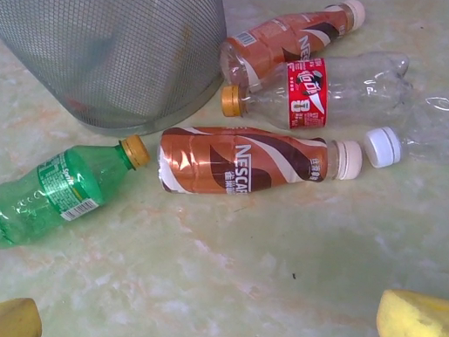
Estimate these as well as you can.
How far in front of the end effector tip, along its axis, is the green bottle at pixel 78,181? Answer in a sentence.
The remaining forward travel before the fingers are even with the green bottle at pixel 78,181 is 19.6 centimeters.

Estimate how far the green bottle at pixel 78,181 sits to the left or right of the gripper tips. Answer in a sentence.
Measured sideways from the fingers, the position of the green bottle at pixel 78,181 is 10.9 centimeters to the left.

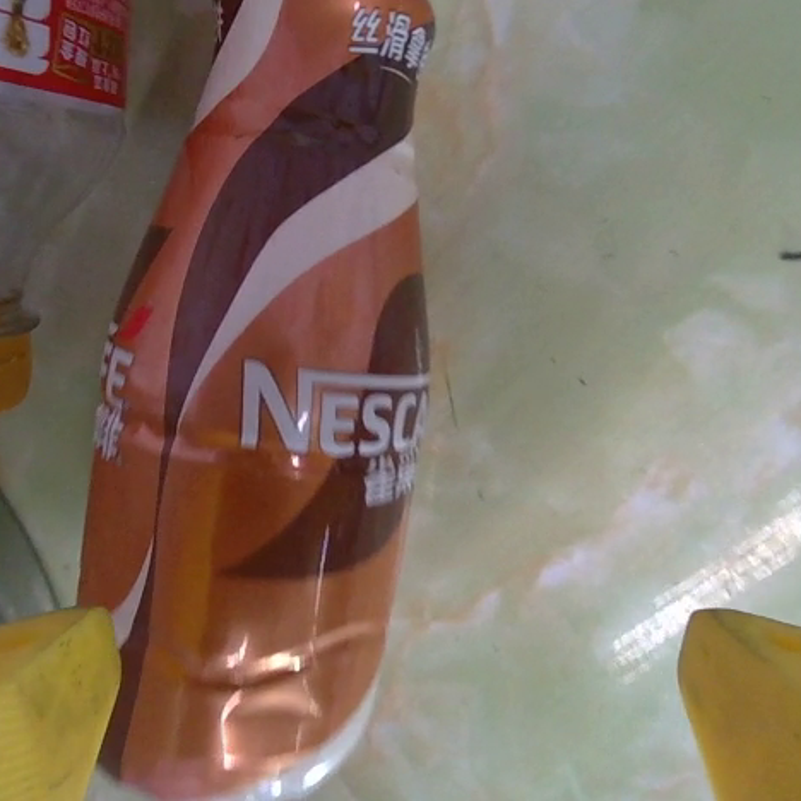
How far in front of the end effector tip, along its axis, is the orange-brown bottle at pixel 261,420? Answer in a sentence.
The remaining forward travel before the fingers are even with the orange-brown bottle at pixel 261,420 is 1.4 centimeters.

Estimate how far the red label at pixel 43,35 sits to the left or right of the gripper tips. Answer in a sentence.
Measured sideways from the fingers, the position of the red label at pixel 43,35 is 5.5 centimeters to the left.

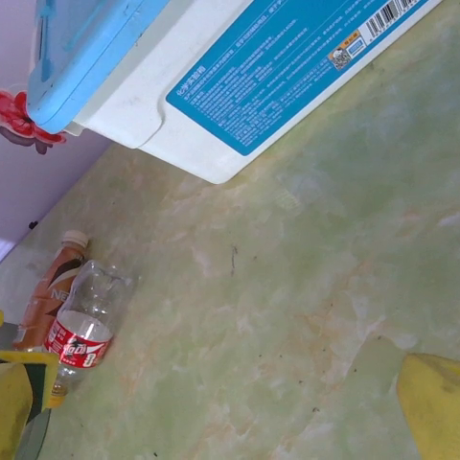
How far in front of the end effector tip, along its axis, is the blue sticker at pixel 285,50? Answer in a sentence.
The remaining forward travel before the fingers are even with the blue sticker at pixel 285,50 is 21.8 centimeters.

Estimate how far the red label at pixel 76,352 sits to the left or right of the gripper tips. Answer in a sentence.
Measured sideways from the fingers, the position of the red label at pixel 76,352 is 13.1 centimeters to the left.

